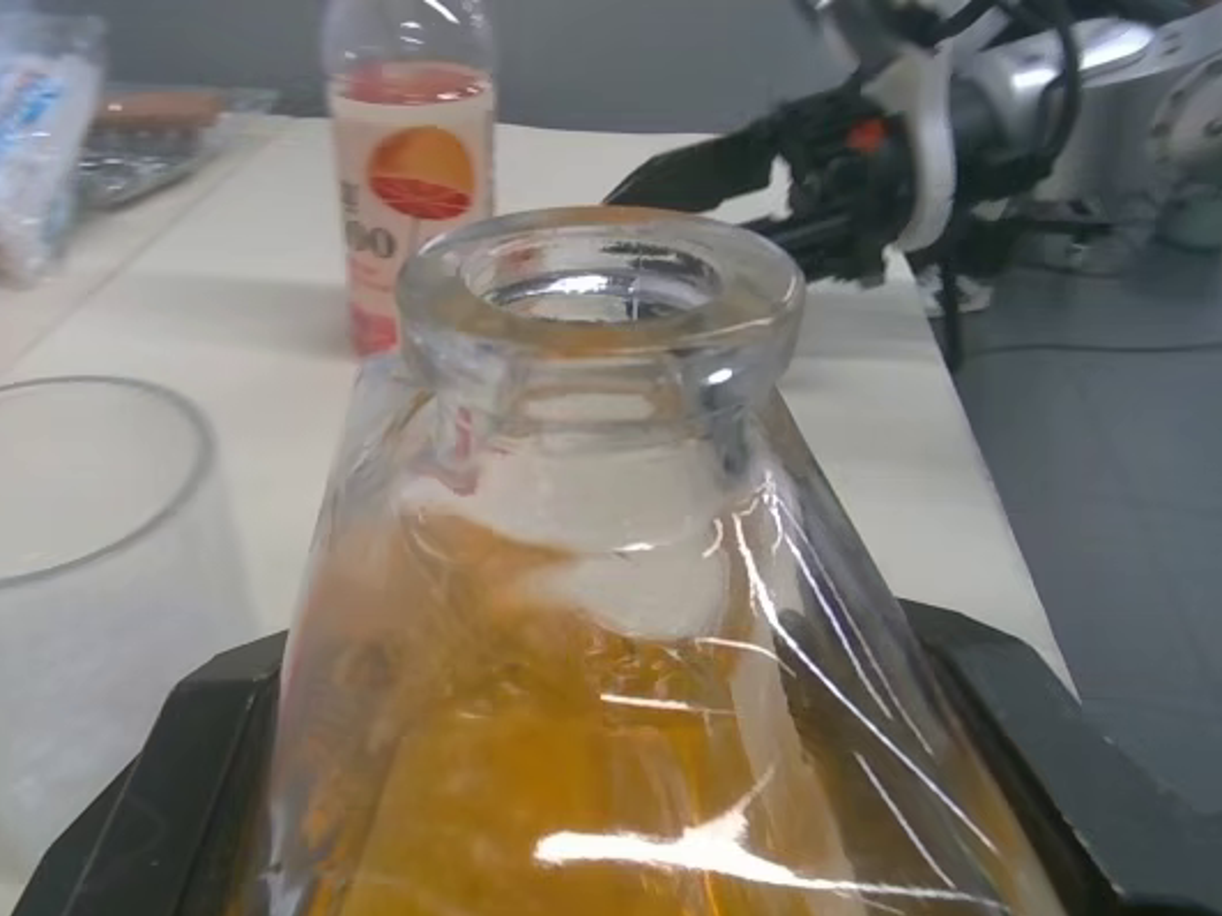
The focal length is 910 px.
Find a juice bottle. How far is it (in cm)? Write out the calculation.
Position in the image: (408, 63)
Edges: (338, 178), (490, 171)
Span in pixels = √((490 - 338)² + (178 - 171)²) = 152 px
Physical span ≈ 5.8 cm
Distance from the camera = focal length · physical span / span in pixels = 910 · 5.8 / 152 = 34.7 cm
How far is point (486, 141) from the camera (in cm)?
34.7
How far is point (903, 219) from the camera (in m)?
0.329
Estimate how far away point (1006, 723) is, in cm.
6.5
